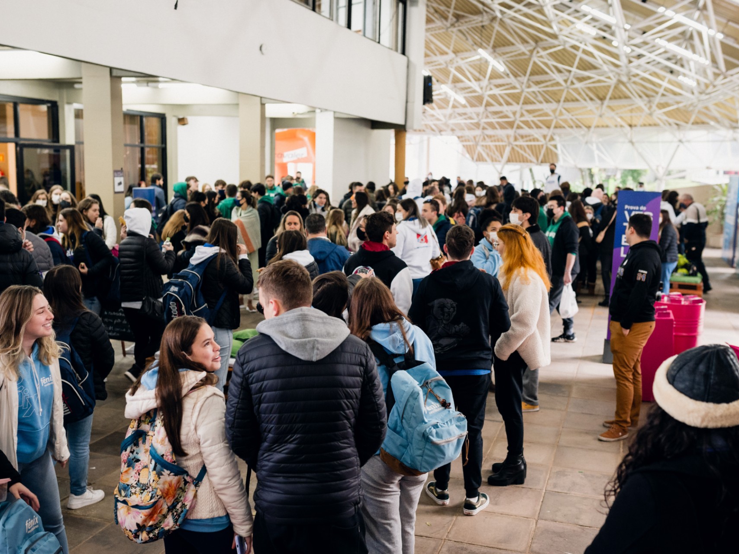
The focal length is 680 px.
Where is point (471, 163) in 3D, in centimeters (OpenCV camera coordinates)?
(770, -856, 5091)

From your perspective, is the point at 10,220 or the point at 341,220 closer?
the point at 10,220

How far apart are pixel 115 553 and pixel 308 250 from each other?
288cm

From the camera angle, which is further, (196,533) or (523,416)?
(523,416)

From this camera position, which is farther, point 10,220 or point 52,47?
point 52,47

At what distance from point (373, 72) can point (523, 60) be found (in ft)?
63.4

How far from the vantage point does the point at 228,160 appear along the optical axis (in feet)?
57.4

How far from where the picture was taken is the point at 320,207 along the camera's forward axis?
444 inches

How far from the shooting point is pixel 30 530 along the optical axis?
2.61 meters

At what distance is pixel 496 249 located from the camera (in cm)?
596

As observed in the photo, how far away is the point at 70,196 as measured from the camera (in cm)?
809

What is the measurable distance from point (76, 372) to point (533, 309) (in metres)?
2.93

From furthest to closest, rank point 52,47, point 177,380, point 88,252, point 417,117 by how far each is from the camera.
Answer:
point 417,117 > point 52,47 > point 88,252 > point 177,380

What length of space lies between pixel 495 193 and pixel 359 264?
586cm

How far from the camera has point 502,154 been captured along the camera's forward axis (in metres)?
46.9

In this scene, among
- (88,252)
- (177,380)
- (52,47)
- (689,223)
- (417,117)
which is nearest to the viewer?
(177,380)

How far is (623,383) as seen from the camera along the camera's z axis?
18.0ft

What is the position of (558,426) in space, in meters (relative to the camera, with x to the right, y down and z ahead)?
(1.66, 1.31, 5.89)

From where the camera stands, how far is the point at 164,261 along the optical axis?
625 centimetres

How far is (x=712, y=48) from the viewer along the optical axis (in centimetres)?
1839

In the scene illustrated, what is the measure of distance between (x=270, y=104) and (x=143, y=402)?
1410cm

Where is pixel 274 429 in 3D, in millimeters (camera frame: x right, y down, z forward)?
(-347, 558, 2489)

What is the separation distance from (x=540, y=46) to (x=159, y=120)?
64.7 ft
